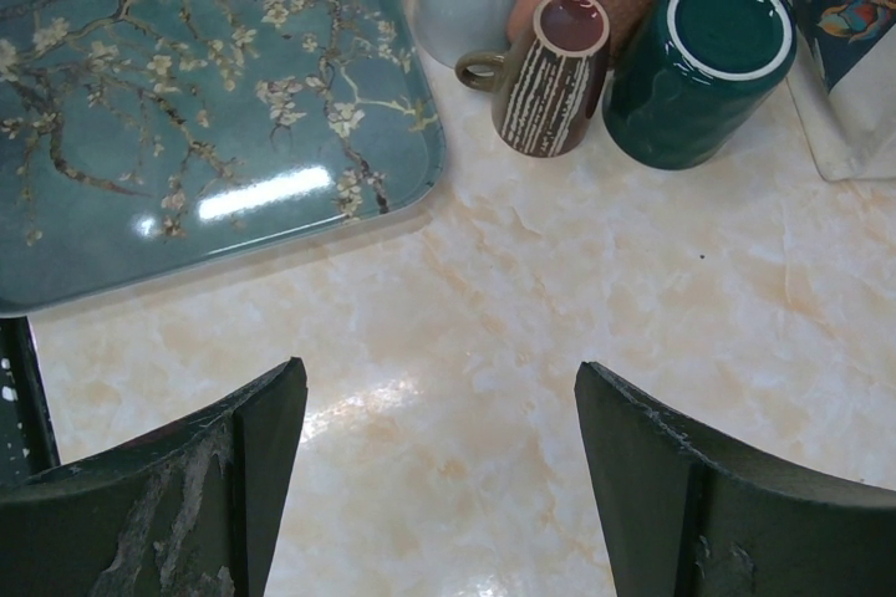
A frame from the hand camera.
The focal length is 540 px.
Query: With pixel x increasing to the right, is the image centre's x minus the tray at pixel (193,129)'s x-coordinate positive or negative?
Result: positive
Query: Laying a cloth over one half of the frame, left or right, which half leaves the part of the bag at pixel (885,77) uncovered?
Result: left
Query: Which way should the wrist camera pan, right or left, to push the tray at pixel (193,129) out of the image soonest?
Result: right
